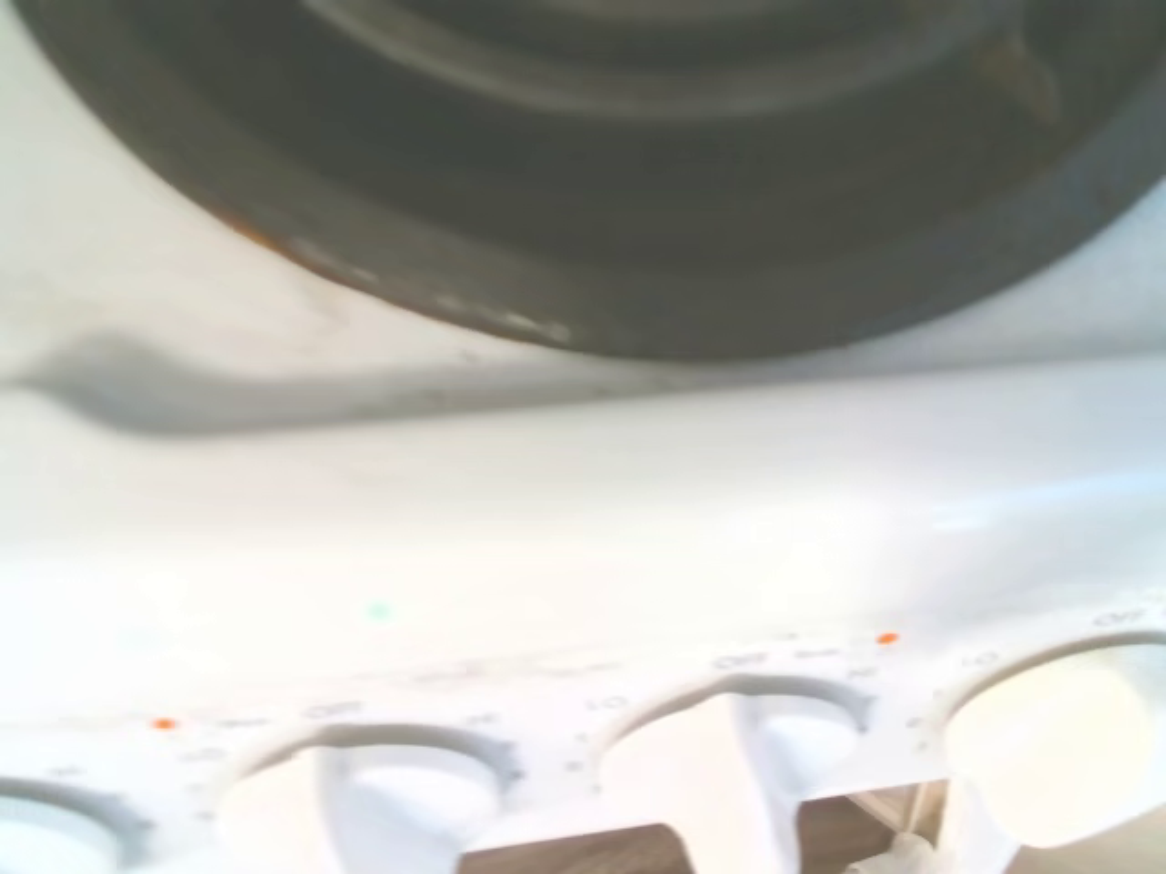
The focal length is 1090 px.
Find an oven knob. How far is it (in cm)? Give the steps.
Position in the image: (334, 809)
Endpoints: (219, 809), (498, 809)
Span in the image = 498 − 219 = 279 px
Actual span ≈ 4.9 cm
Depth = focal length × actual span ÷ span in the image = 1090 × 4.9 ÷ 279 = 19.1 cm
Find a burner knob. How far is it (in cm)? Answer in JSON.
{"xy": [1059, 747], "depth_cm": 20.9}
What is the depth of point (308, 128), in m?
0.169
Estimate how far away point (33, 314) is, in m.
0.165
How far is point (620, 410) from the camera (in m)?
0.164
